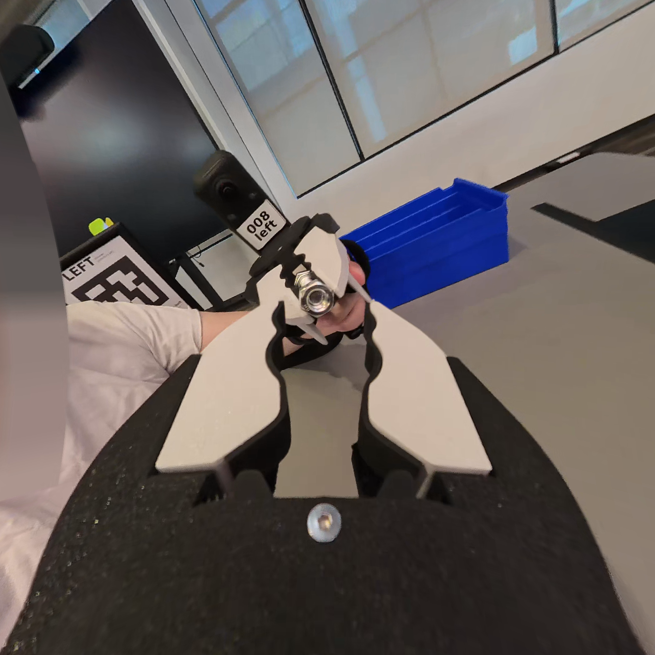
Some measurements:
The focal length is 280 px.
### Report the depth value at point 185,283.
2.89 metres

### Is point 222,96 nearer the camera than point 44,77 is?
nope

### What distance is point 241,259 from the camera at?
3.07 metres

### Of point 644,351 and point 451,71, which has the smaller depth?
point 644,351

### How far is it from point 222,96 over to point 451,71?
1.84 metres

### How far is point 322,451 from me, looking through this camera?
0.33 metres

